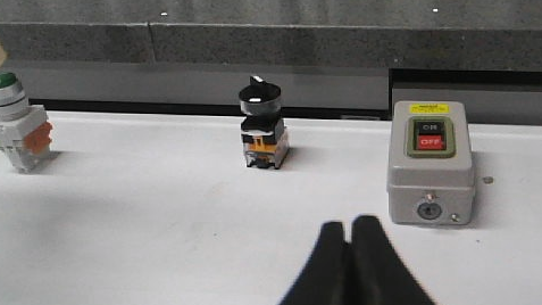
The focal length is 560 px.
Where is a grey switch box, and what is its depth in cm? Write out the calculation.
Pixel: (431, 173)
Edges: (389, 163), (472, 163)
Size in the image = 472 - 389 = 83 px
Physical size ≈ 5.5 cm
Depth = focal length * physical size / size in the image = 560 * 5.5 / 83 = 37.1 cm
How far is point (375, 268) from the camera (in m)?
0.090
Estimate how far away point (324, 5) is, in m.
0.555
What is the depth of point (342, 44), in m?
0.499
